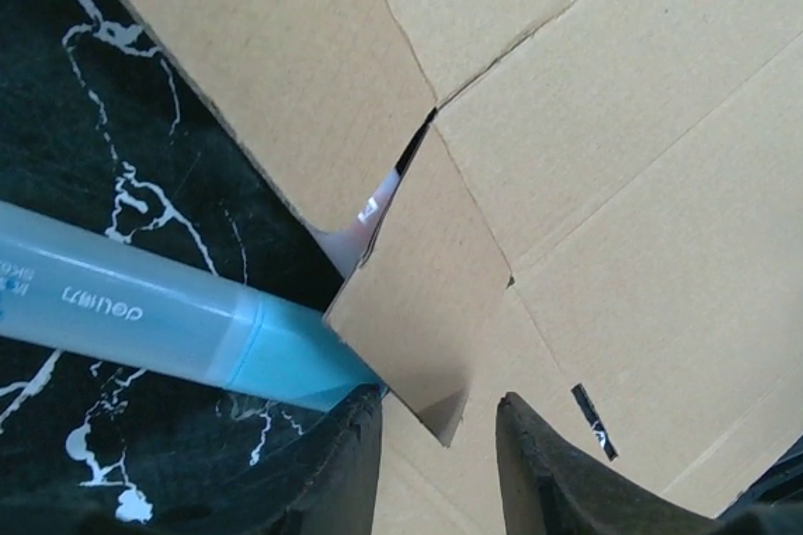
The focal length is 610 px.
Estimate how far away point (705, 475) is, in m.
0.320
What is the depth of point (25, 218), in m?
0.104
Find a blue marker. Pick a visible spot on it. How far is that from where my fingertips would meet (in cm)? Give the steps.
Where the fingertips would meet: pixel (435, 404), depth ~ 14.9 cm
Blue marker: pixel (100, 319), depth ~ 11.4 cm
Ahead = object depth - fingertip depth = 11.4 - 14.9 = -3.5 cm
Right of the fingertips ~ -6.3 cm
Down from the fingertips ~ -2.0 cm
Straight-line distance = sqrt(ahead**2 + right**2 + down**2) = sqrt((-3.5)**2 + (-6.3)**2 + (-2.0)**2) = 7.5 cm
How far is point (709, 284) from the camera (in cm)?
23.8
